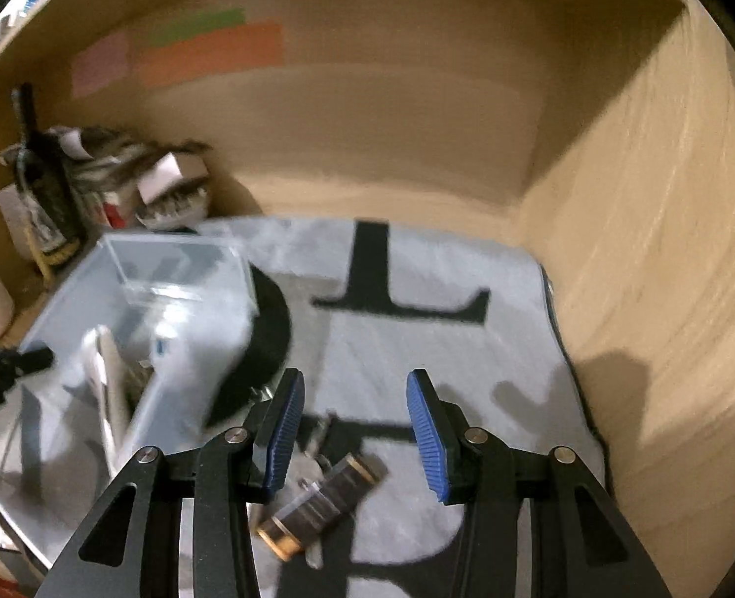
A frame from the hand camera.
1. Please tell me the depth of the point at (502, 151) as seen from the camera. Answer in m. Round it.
Maybe 0.33m.
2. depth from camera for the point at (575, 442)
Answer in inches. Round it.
It's about 7in away.
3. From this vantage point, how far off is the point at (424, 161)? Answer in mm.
Looks like 349mm.
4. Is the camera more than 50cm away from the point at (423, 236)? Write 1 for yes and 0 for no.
0
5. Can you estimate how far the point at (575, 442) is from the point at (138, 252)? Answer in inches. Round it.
approx 16in
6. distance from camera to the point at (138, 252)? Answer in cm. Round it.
The depth is 22cm.
